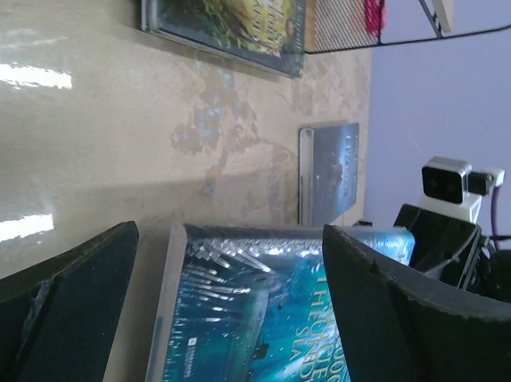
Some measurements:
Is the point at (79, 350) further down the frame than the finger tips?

Yes

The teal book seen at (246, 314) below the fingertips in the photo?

Yes

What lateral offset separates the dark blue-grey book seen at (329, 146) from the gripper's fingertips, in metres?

Right by 0.129 m

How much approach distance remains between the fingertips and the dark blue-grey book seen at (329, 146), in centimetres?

28.1 cm

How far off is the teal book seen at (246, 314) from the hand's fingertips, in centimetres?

9.2 cm

